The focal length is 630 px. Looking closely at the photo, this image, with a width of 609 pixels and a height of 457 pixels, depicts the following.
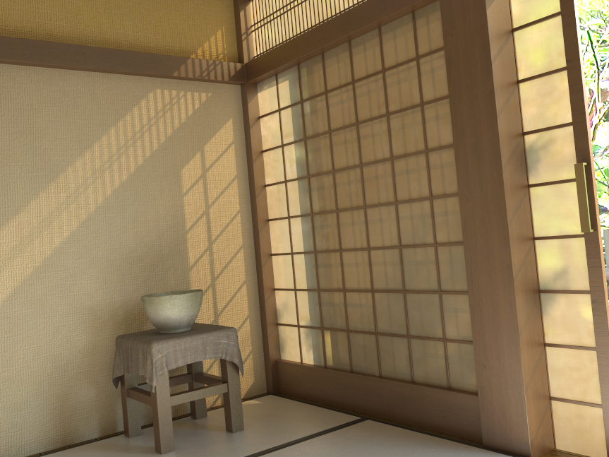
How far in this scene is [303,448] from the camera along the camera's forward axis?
322cm

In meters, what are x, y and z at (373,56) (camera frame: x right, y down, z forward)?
(0.40, -0.99, 3.59)

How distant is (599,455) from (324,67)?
2591 millimetres

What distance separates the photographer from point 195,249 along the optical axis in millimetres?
4234

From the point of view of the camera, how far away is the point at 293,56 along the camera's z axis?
13.2ft

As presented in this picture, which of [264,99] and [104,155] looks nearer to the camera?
[104,155]

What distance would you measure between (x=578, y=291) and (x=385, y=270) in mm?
1102

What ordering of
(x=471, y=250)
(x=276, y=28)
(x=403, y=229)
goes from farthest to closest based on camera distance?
1. (x=276, y=28)
2. (x=403, y=229)
3. (x=471, y=250)

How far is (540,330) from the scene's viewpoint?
116 inches

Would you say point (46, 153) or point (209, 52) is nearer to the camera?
point (46, 153)

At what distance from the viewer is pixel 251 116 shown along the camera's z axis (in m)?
4.49

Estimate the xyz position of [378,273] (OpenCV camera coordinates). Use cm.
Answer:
(43, 26, 367)

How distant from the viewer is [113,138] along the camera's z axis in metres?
3.94

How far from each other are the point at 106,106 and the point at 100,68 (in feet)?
0.76

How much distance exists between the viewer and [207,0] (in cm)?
442

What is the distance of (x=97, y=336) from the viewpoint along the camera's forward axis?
3.80m

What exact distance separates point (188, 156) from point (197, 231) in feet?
1.69

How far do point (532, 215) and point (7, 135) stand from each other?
2.88 metres

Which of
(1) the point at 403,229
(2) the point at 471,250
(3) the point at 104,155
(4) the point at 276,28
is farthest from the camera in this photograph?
(4) the point at 276,28

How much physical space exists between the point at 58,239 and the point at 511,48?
271 cm

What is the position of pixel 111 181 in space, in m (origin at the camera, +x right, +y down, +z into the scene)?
(-1.21, -0.29, 3.91)

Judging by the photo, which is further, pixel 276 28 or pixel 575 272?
pixel 276 28

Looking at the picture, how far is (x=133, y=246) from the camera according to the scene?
397cm
